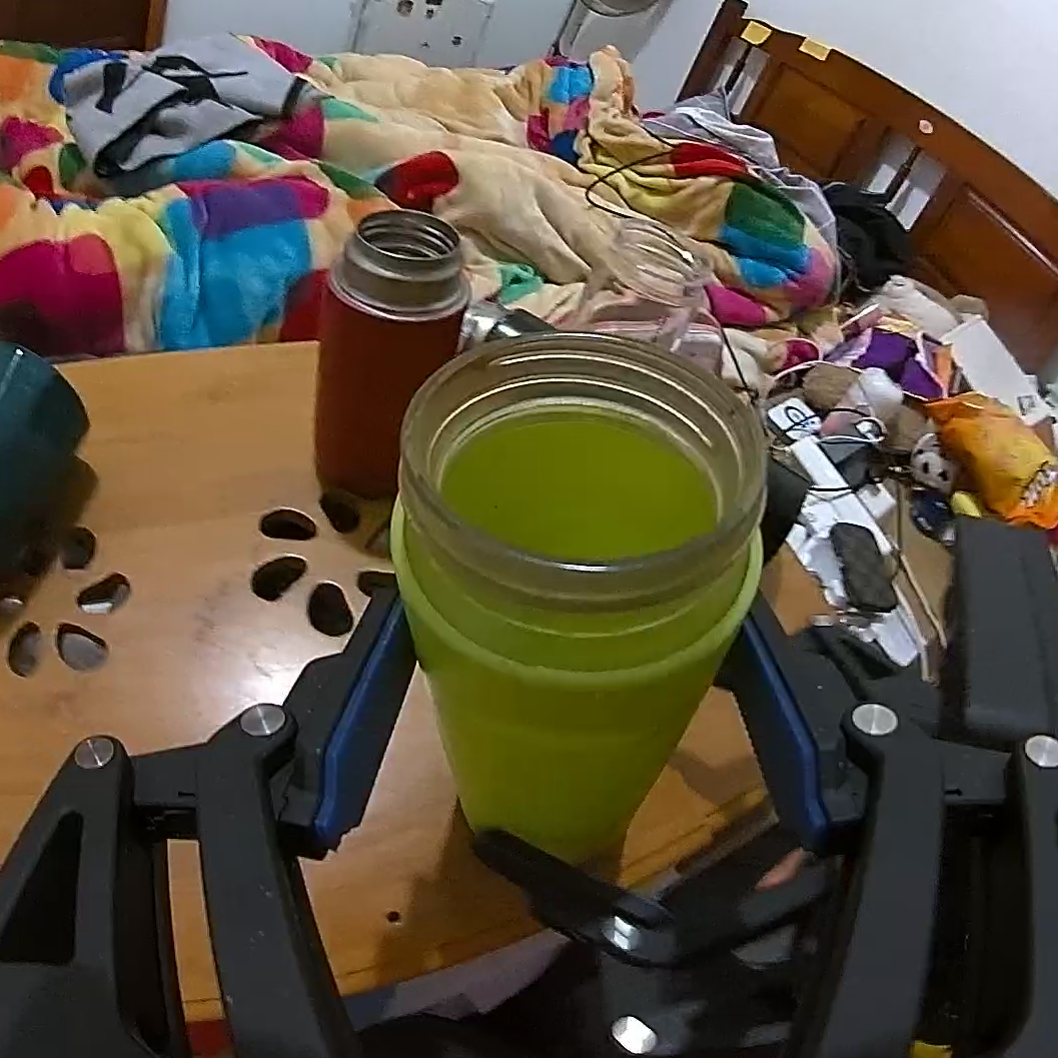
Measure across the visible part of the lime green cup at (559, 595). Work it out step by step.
Real span ≈ 5.6 cm
Edge pixels: (400, 590), (750, 603)
Apparent span = √((750 − 400)² + (603 − 590)²) = 350 px
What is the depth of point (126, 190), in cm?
50.3
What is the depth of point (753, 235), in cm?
80.6
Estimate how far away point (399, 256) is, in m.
0.208
